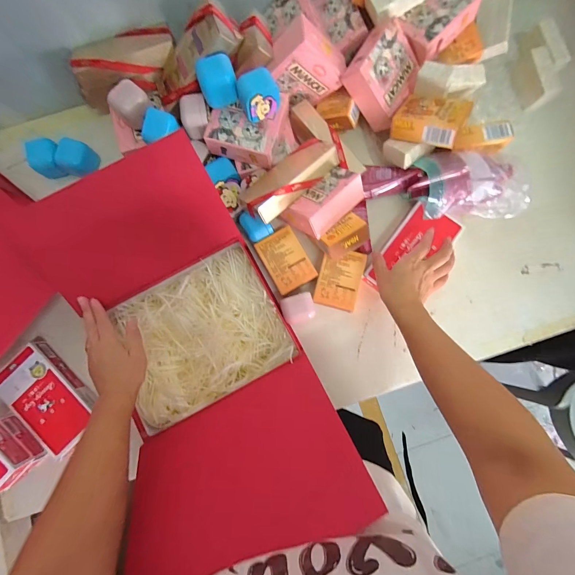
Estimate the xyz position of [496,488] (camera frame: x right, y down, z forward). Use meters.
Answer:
(0.187, 0.180, 0.260)

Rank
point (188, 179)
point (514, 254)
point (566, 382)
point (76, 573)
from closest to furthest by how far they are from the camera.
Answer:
point (76, 573) < point (188, 179) < point (514, 254) < point (566, 382)

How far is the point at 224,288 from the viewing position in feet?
1.51

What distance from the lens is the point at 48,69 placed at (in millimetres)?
485

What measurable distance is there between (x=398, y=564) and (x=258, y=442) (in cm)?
19.3

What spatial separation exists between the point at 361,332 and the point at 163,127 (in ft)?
1.54

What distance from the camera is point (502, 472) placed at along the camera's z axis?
0.26 meters

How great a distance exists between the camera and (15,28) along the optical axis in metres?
0.43

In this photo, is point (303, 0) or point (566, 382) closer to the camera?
point (303, 0)

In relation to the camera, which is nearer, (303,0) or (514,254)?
(303,0)

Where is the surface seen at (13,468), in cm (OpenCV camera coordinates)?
(-38.0, 25.1, 40.4)

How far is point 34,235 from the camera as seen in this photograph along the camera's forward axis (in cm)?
41.6

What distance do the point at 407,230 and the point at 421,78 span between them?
23.8cm

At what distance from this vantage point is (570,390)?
0.76 m

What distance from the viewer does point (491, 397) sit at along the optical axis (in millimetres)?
297

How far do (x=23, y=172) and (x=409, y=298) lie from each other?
0.73 meters

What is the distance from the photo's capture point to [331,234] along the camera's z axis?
45.8 centimetres

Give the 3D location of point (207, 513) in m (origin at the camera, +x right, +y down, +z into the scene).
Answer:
(-0.088, 0.248, 0.319)

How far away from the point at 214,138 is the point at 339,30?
0.951ft

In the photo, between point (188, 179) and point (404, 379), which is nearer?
point (188, 179)

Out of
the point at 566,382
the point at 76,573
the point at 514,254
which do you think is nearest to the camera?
the point at 76,573

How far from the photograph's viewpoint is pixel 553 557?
183 mm
